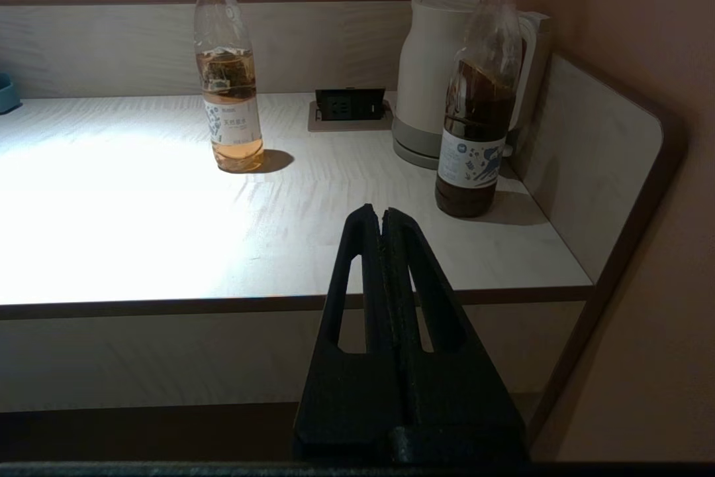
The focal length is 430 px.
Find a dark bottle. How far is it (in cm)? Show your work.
Position in the image: (488, 60)
Opposite edges: (446, 102), (512, 112)
Size in pixels = sqrt((512 - 446)**2 + (112 - 102)**2) = 67 px
Actual size ~ 6.2 cm
Distance = focal length * actual size / size in pixels = 430 * 6.2 / 67 = 39.8 cm
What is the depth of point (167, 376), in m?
0.432
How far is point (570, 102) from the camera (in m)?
0.414
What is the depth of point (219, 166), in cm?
56.3
